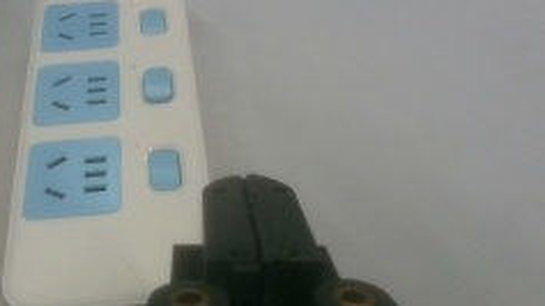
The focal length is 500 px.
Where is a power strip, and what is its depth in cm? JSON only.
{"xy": [109, 178], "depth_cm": 18.1}
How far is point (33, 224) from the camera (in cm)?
17.0
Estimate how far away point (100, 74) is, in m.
0.209
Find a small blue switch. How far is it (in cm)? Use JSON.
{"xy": [157, 79], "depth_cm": 20.6}
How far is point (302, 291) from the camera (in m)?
0.081
